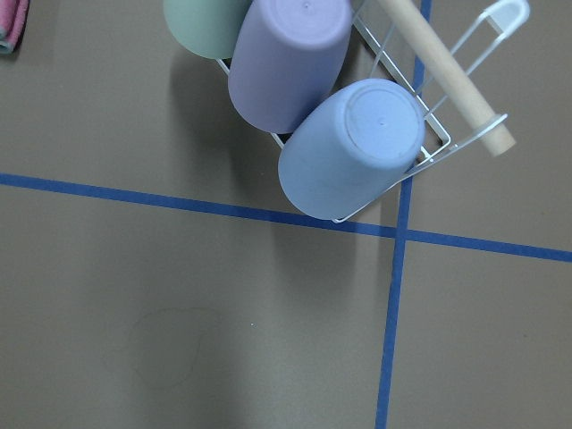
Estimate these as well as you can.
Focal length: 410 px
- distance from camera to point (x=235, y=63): 0.281 m
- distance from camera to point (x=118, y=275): 0.363 m
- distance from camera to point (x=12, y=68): 0.373 m
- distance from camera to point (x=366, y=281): 0.374 m
